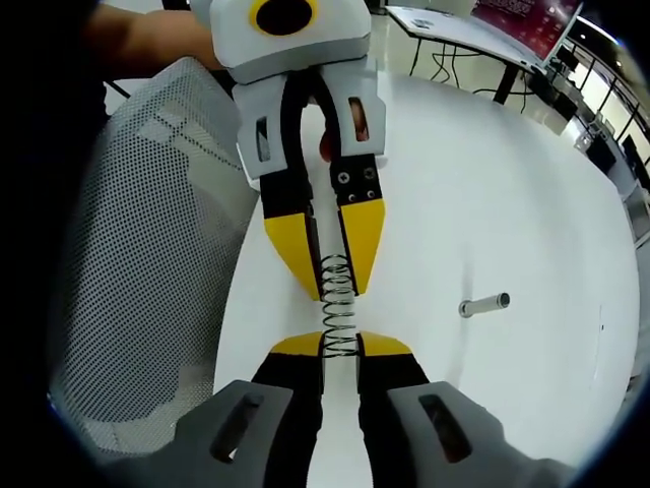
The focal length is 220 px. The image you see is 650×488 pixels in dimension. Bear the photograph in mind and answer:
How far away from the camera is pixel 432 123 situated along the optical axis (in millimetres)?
263

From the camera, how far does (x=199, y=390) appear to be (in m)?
0.155

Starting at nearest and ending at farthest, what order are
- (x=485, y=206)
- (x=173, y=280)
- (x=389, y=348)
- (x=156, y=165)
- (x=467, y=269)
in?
(x=389, y=348)
(x=156, y=165)
(x=173, y=280)
(x=467, y=269)
(x=485, y=206)

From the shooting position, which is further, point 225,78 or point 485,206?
point 485,206

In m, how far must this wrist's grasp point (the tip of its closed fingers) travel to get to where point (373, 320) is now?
0.051

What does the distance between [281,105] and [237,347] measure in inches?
7.43

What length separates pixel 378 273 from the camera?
0.600 ft

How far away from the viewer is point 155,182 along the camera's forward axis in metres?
0.136

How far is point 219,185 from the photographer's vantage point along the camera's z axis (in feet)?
0.646

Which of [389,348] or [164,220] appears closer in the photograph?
[389,348]

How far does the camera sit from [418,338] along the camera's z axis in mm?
159

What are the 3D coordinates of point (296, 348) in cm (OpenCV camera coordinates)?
(-1.7, 5.0, 9.0)

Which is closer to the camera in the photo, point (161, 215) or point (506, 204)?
point (161, 215)

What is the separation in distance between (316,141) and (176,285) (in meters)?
0.226

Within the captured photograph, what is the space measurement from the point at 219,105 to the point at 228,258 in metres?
0.168

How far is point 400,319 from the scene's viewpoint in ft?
0.545

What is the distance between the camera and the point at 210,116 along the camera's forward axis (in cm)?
16.7

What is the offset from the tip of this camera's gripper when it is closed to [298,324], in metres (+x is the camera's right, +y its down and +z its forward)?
(-0.034, 0.009, 0.044)

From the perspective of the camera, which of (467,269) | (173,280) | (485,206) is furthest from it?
(485,206)

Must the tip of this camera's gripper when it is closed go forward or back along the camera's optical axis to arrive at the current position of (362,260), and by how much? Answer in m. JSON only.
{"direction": "back", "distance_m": 0.022}

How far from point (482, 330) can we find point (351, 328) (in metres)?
0.126

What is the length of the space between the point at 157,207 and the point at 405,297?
0.231 m

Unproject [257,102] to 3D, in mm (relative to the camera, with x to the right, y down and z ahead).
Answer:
(-42, -75, 96)

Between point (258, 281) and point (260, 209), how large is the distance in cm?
7.5

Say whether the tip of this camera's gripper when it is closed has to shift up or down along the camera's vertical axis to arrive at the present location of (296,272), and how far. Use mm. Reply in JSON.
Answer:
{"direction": "up", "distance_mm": 45}

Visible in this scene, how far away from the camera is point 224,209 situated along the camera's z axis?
207 mm

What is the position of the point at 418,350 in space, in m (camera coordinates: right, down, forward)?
(0.072, 0.092, 0.154)
